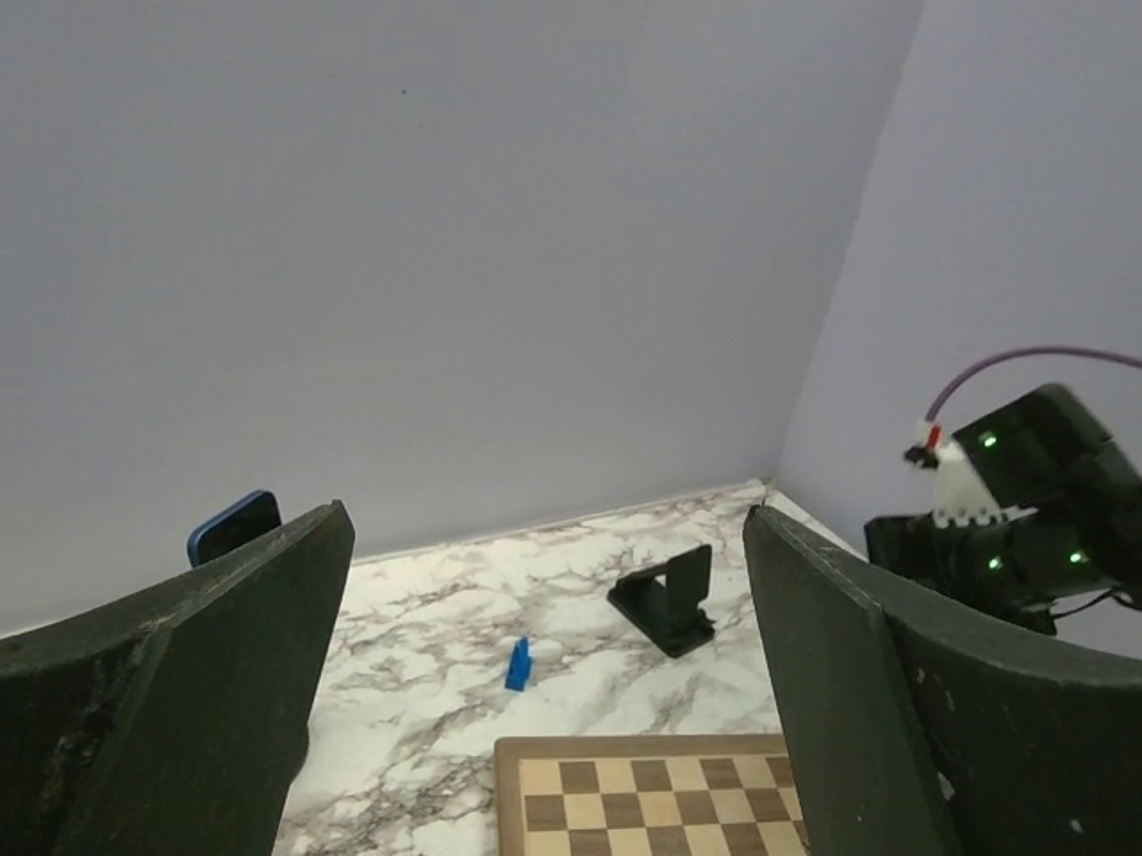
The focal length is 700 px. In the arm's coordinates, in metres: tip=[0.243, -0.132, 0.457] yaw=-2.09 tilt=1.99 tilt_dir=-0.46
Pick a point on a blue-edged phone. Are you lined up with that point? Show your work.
Blue-edged phone: at (256, 516)
Going straight down, the gripper lands: below the picture
Error right in the picture ≈ -0.180 m
Error up in the picture ≈ 0.268 m
Picture right, in the arm's axes = (cos(yaw), sin(yaw)) = (cos(-2.09), sin(-2.09)) = (-0.496, -0.868)
Picture up, in the arm's axes = (-sin(yaw), cos(yaw)) = (0.868, -0.496)
Move = error right × picture right + error up × picture up = -0.180 × (-0.496, -0.868) + 0.268 × (0.868, -0.496) = (0.322, 0.023) m
New position = tip + move = (0.243, -0.132) + (0.322, 0.023) = (0.565, -0.109) m
Distance to move = √(0.322² + 0.023²) = 0.323 m
Lined up (within 0.02 m)? 0.323 ≥ 0.02, so no
